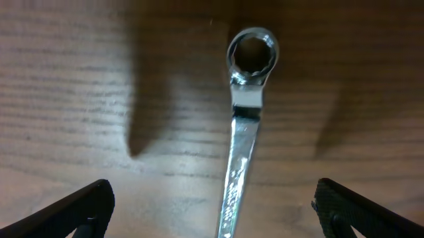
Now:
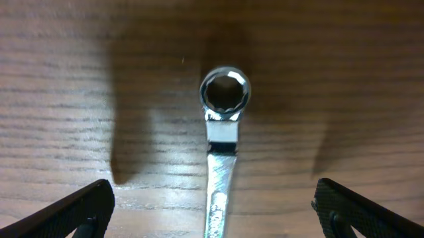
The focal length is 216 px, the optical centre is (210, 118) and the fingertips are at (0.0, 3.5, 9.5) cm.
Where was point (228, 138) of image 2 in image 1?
[252, 103]
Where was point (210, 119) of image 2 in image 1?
[235, 84]
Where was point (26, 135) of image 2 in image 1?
[55, 97]
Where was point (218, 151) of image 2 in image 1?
[242, 115]
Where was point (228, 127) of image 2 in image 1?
[253, 92]
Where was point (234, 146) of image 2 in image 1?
[258, 111]
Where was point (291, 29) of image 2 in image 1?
out of view
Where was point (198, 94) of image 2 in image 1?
[225, 57]
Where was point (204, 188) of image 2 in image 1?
[224, 155]
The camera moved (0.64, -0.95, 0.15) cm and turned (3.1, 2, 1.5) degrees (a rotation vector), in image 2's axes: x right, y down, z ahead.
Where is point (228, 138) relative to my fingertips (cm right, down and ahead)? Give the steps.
Match in image 1: (252, 103)
Lens distortion: small
Corrected for the turn = (252, 103) rotated by (-3.1, -2, -1.5) degrees = (244, 114)
Disparity in y = 114 - 138 = -24 px
Pixels from centre = 114 - 118 = -4 px
Depth = (focal length × move down - pixels from centre × move ahead) / disparity = (216 × (-0.95) - (-4) × 0.15) / (-24) = (-205.2 - (-0.6)) / (-24) = -204.6 / (-24) = 8.5 cm
Right of the camera = (x - centre x) × depth / focal length = (228 - 210) × 8.5 / 216 = 0.7 cm
Down from the camera = (y - centre y) × depth / focal length = (138 - 118) × 8.5 / 216 = 0.8 cm
From the fingertips = (right, down, depth) - fingertips = (0.7, 0.8, 8.5) - (0.0, 3.5, 9.5) = (0.7, -2.7, -1.0) cm
Between the fingers? no
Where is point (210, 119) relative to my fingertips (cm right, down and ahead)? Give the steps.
Match in image 1: (235, 84)
Lens distortion: small
Corrected for the turn = (235, 84) rotated by (-3.1, -2, -1.5) degrees = (227, 95)
Disparity in y = 95 - 119 = -24 px
Pixels from centre = 95 - 118 = -23 px
Depth = (focal length × move down - pixels from centre × move ahead) / disparity = (216 × (-0.95) - (-23) × 0.15) / (-24) = (-205.2 - (-3.45)) / (-24) = -201.75 / (-24) = 8.4 cm
Right of the camera = (x - centre x) × depth / focal length = (210 - 210) × 8.4 / 216 = 0.0 cm
Down from the camera = (y - centre y) × depth / focal length = (119 - 118) × 8.4 / 216 = 0.0 cm
From the fingertips = (right, down, depth) - fingertips = (0.0, 0.0, 8.4) - (0.0, 3.5, 9.5) = (0.0, -3.5, -1.1) cm
Between the fingers? no
